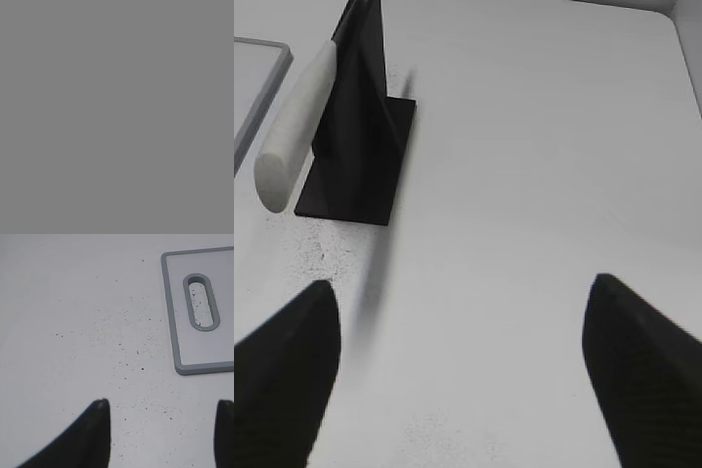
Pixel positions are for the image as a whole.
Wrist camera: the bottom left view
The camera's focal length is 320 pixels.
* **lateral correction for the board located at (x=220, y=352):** Right
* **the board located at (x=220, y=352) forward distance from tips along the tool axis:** 27 cm
